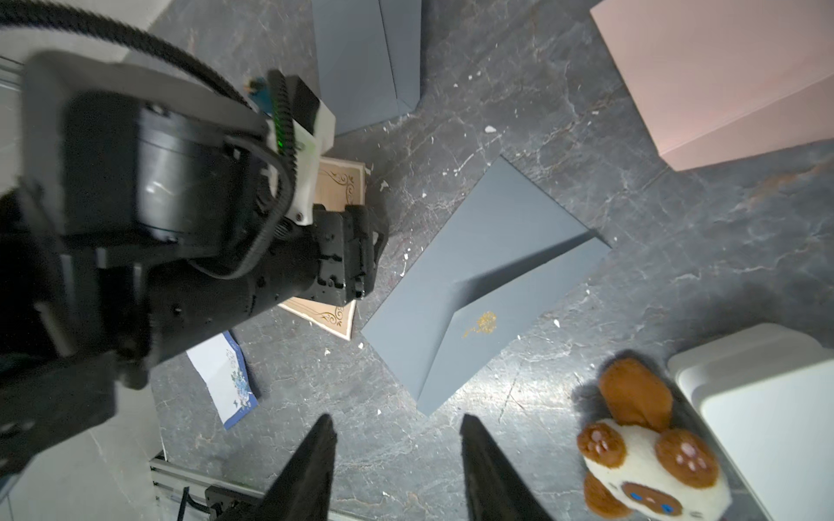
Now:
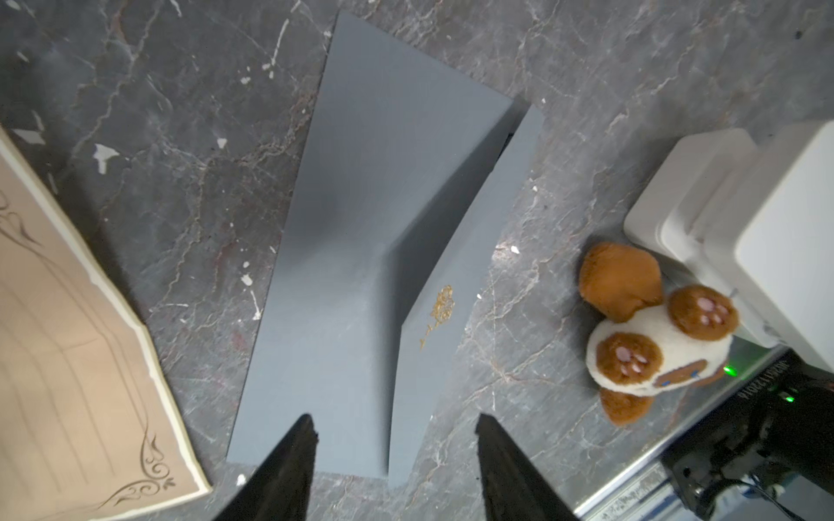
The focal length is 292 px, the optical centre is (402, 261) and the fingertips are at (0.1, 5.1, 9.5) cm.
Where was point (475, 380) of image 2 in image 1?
[495, 390]
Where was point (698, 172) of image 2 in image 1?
[739, 349]
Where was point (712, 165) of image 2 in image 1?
[754, 350]
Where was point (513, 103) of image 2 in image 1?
[587, 231]
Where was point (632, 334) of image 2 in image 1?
[612, 429]
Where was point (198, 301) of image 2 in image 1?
[385, 254]
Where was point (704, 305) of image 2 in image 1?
[686, 450]
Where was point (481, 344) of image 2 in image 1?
[508, 370]
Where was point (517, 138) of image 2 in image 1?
[574, 252]
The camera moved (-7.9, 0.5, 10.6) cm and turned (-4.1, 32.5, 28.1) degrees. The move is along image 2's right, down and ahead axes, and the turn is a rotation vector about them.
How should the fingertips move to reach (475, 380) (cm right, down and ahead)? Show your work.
Same point in image 1: (495, 390)
Lens distortion: small
With the camera's turn undone = (495, 390) rotated by (4.1, -32.5, -28.1) degrees = (372, 344)
Shift in x = 372 - 475 = -103 px
Pixels from centre = 372 - 402 = -30 px
Depth = (focal length × move right - pixels from centre × move ahead) / shift = (292 × (-7.9) - (-30) × 10.6) / (-103) = (-2306.8 - (-318)) / (-103) = -1988.8 / (-103) = 19.3 cm
Right of the camera ≈ 4.9 cm
Down from the camera ≈ 7.4 cm
From the fingertips = (right, down, depth) - fingertips = (4.9, 7.4, 19.3) - (0.1, 5.1, 9.5) = (4.8, 2.3, 9.8) cm
Between the fingers? no
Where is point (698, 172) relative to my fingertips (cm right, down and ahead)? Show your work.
Same point in image 1: (739, 349)
Lens distortion: small
With the camera's turn undone = (739, 349) rotated by (4.1, -32.5, -28.1) degrees = (489, 221)
Shift in x = 489 - 698 = -209 px
Pixels from centre = 489 - 402 = 87 px
Depth = (focal length × move right - pixels from centre × move ahead) / shift = (292 × (-7.9) - 87 × 10.6) / (-209) = (-2306.8 - 922.2) / (-209) = -3229 / (-209) = 15.4 cm
Right of the camera ≈ 15.7 cm
Down from the camera ≈ -4.4 cm
From the fingertips = (right, down, depth) - fingertips = (15.7, -4.4, 15.4) - (0.1, 5.1, 9.5) = (15.6, -9.5, 5.9) cm
Between the fingers? no
